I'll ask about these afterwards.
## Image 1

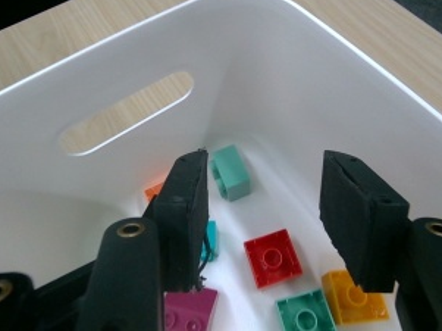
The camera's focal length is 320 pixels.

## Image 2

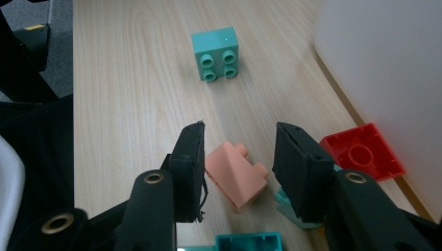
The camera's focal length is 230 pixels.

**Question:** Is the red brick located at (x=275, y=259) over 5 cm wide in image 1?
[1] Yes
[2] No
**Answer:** 2

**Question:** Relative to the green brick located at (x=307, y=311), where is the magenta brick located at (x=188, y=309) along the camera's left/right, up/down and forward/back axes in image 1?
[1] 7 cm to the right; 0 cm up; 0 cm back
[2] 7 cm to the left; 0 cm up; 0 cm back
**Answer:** 2

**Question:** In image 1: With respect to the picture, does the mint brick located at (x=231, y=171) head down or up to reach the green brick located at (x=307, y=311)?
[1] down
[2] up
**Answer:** 1

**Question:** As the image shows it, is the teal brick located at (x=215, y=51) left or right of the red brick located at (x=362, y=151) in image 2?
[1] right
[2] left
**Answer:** 2

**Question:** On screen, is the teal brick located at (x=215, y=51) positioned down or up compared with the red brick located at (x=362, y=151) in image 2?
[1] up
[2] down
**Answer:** 1

